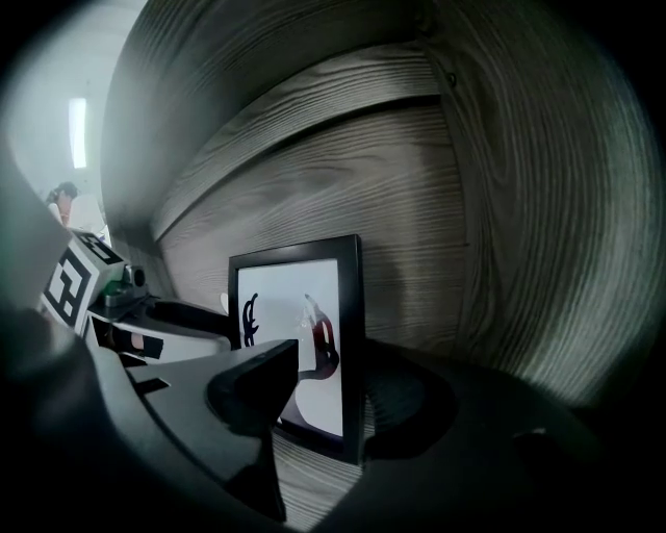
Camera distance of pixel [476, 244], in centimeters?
Roughly 9 centimeters from the viewpoint.
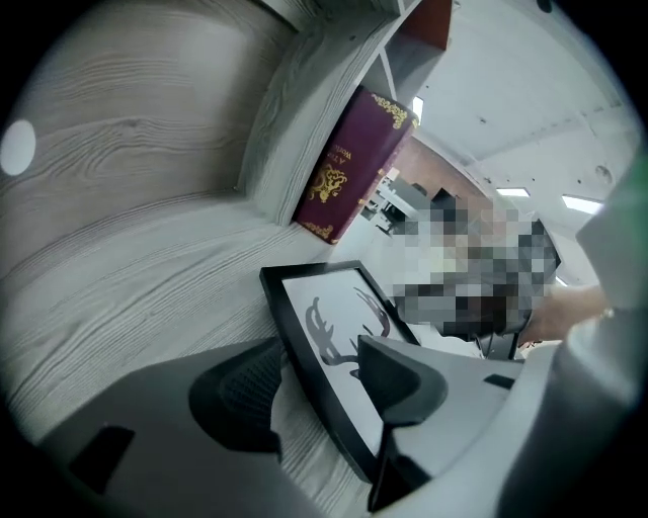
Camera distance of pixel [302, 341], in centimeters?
Roughly 12 centimeters from the viewpoint.
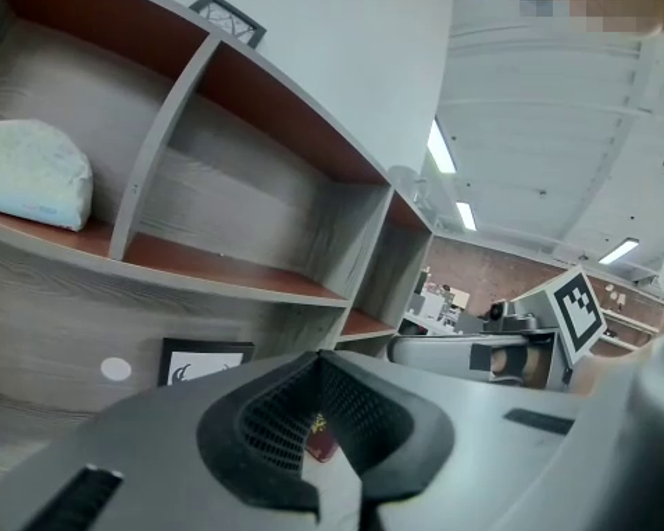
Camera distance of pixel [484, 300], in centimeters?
Roughly 492 centimeters from the viewpoint.
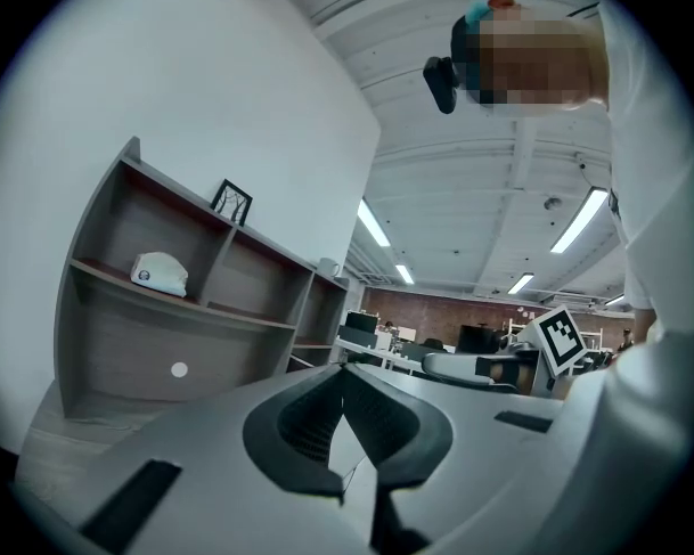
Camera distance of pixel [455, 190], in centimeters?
Roughly 194 centimeters from the viewpoint.
